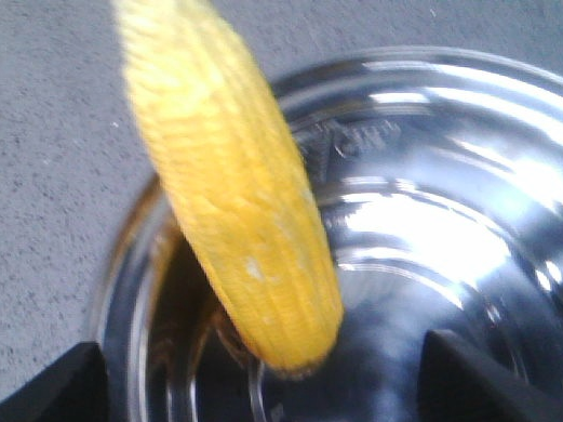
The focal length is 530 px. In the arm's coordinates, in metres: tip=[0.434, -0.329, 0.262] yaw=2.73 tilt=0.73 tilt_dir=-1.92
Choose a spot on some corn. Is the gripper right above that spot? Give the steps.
Corn: at (223, 150)
Going straight down, the gripper lands at: (270, 402)
Gap right in the image ≈ -0.011 m
Gap up in the image ≈ 0.060 m
Image right, in the arm's axes = (cos(yaw), sin(yaw)) = (cos(2.73), sin(2.73)) = (-0.916, 0.400)
Image up, in the arm's axes = (-sin(yaw), cos(yaw)) = (-0.400, -0.916)
Move = gap right × image right + gap up × image up = -0.011 × (-0.916, 0.400) + 0.060 × (-0.400, -0.916) = (-0.014, -0.059) m
Target = tip + move = (0.434, -0.329) + (-0.014, -0.059) = (0.420, -0.388) m
Distance to move = √((-0.014)² + (-0.059)²) = 0.061 m
Lined up (within 0.02 m)? 0.061 ≥ 0.02, so no
